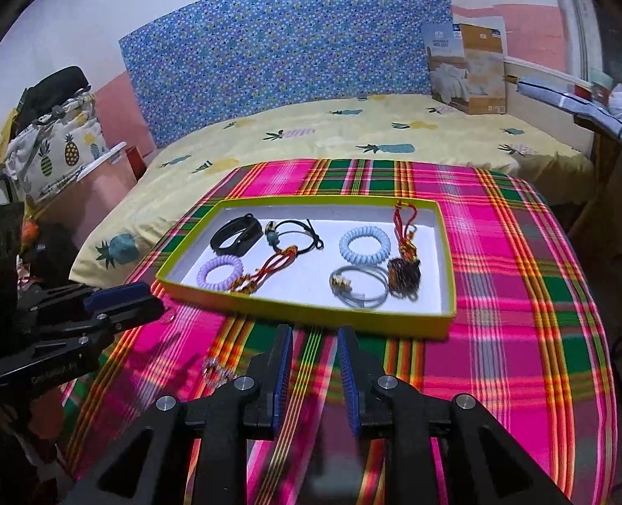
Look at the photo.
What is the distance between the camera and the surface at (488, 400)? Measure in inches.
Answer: The depth is 5.0 in.
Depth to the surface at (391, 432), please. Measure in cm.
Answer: It's roughly 6.0 cm from the lens.
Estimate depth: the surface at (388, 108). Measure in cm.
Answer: Approximately 109.2 cm.
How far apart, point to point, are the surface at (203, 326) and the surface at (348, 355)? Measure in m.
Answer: About 0.175 m apart.
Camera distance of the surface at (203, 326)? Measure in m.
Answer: 0.222 m.
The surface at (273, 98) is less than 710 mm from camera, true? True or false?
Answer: False
